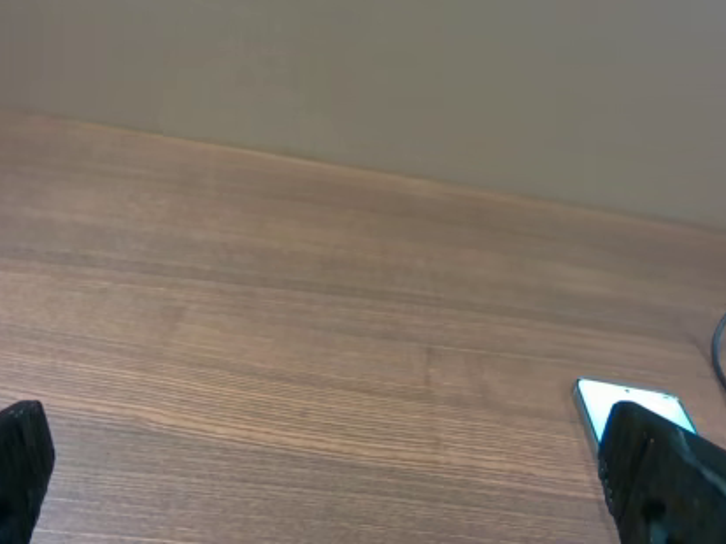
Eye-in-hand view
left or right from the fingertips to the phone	right
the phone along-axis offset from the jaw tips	21.0 centimeters
